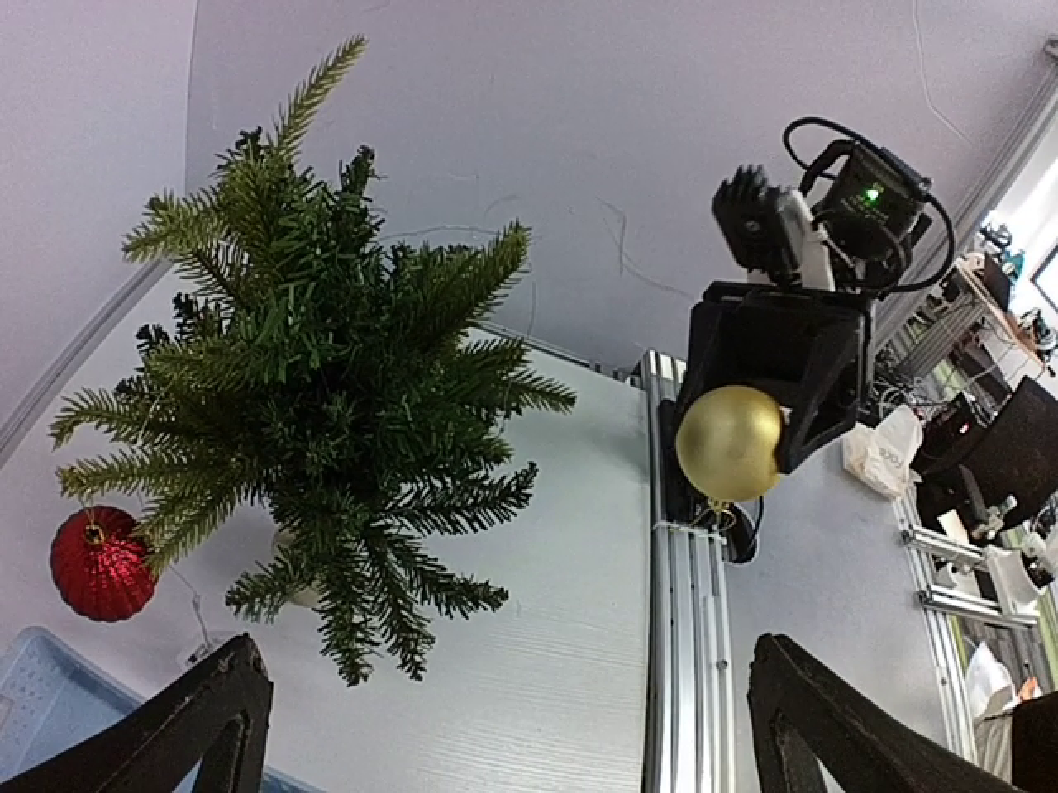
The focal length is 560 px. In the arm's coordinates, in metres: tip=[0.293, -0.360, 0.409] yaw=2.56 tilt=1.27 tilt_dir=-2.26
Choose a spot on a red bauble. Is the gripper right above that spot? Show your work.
Red bauble: at (104, 579)
Spot straight below the gripper: below the image
Offset right in the image ≈ -0.144 m
Offset up in the image ≈ 0.052 m
Image right, in the arm's axes = (cos(yaw), sin(yaw)) = (cos(2.56), sin(2.56)) = (-0.836, 0.549)
Image up, in the arm's axes = (-sin(yaw), cos(yaw)) = (-0.549, -0.836)
Move = offset right × image right + offset up × image up = -0.144 × (-0.836, 0.549) + 0.052 × (-0.549, -0.836) = (0.092, -0.123) m
New position = tip + move = (0.293, -0.360) + (0.092, -0.123) = (0.385, -0.483) m
Length of the move = √(0.092² + (-0.123)²) = 0.154 m
Lined up (within 0.02 m)? 0.154 ≥ 0.02, so no
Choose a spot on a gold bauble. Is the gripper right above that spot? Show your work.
Gold bauble: at (729, 433)
Spot straight below the gripper: below the image
Offset right in the image ≈ 0.115 m
Offset up in the image ≈ 0.125 m
Image right, in the arm's axes = (cos(yaw), sin(yaw)) = (cos(2.56), sin(2.56)) = (-0.836, 0.549)
Image up, in the arm's axes = (-sin(yaw), cos(yaw)) = (-0.549, -0.836)
Move = offset right × image right + offset up × image up = 0.115 × (-0.836, 0.549) + 0.125 × (-0.549, -0.836) = (-0.165, -0.041) m
New position = tip + move = (0.293, -0.360) + (-0.165, -0.041) = (0.128, -0.401) m
Length of the move = √((-0.165)² + (-0.041)²) = 0.170 m
Lined up (within 0.02 m)? 0.170 ≥ 0.02, so no
